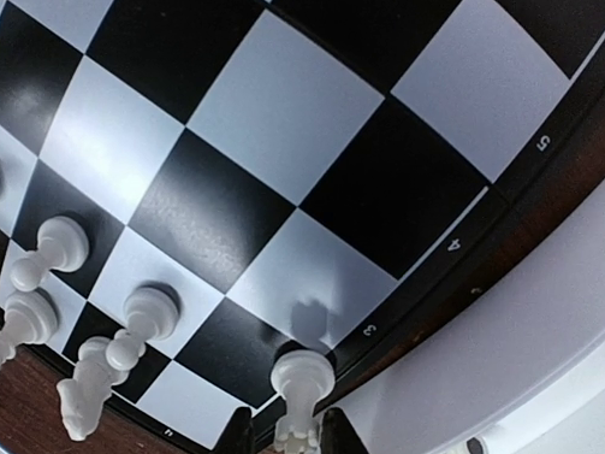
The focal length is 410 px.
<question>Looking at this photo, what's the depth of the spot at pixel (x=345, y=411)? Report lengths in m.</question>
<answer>Roughly 0.130 m.</answer>
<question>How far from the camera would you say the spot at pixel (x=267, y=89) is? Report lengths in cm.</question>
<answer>About 8.3 cm.</answer>
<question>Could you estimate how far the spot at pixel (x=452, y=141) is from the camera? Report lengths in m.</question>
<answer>0.085 m from the camera.</answer>
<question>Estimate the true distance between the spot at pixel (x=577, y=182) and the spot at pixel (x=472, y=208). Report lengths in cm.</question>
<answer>The distance is about 4.4 cm.</answer>
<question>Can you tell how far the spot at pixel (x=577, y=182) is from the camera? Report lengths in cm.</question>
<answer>That's 10.2 cm.</answer>
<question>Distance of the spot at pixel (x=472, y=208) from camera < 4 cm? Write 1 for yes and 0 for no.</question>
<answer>0</answer>
